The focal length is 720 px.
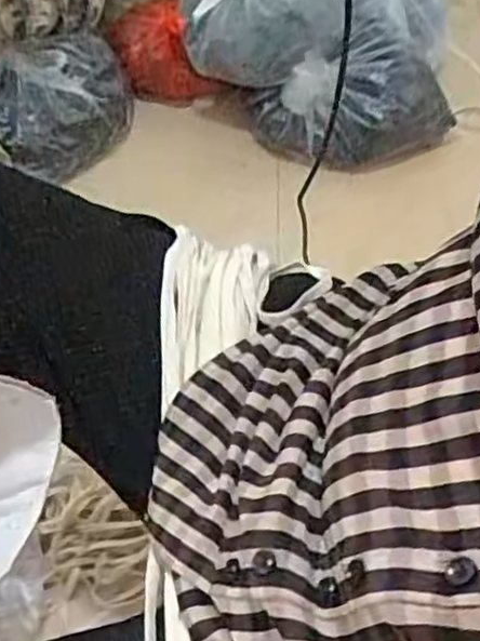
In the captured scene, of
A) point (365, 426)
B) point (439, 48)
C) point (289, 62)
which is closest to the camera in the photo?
point (365, 426)

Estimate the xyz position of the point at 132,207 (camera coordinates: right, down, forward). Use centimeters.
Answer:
(-17.5, -18.1, 120.6)

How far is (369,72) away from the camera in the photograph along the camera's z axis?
1123 mm

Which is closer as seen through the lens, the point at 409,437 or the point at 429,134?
the point at 409,437

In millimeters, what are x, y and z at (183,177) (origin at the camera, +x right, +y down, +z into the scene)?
(-91, -226, 1200)

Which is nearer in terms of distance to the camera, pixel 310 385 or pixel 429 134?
pixel 310 385

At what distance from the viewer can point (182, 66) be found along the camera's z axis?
119.1 cm

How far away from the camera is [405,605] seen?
24.8 cm

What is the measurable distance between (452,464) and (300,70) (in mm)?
909

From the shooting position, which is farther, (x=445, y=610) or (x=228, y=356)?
(x=228, y=356)

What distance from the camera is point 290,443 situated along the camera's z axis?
0.347 m

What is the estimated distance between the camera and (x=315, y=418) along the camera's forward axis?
0.359 m

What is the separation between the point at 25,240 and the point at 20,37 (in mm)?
710

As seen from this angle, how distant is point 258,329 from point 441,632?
25.1 centimetres

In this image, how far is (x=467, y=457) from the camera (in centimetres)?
26.2

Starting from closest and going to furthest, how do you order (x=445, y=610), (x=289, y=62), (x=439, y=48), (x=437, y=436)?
(x=445, y=610) → (x=437, y=436) → (x=289, y=62) → (x=439, y=48)

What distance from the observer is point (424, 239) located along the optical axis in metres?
1.188

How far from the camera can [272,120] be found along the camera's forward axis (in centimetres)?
112.7

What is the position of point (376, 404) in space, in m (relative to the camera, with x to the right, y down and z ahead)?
(0.059, 0.037, 0.307)

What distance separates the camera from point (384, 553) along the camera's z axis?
0.265 meters

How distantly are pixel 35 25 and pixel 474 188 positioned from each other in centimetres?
71.6

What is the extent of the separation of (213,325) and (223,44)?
0.724 metres

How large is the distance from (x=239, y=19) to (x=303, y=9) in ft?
0.340
